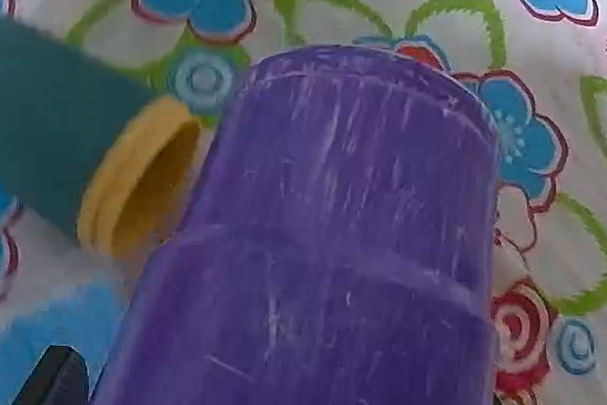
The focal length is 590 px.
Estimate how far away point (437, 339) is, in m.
0.072
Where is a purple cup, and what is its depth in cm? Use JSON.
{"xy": [294, 392], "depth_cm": 6.5}
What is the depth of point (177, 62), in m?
0.275
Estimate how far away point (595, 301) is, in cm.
24.8
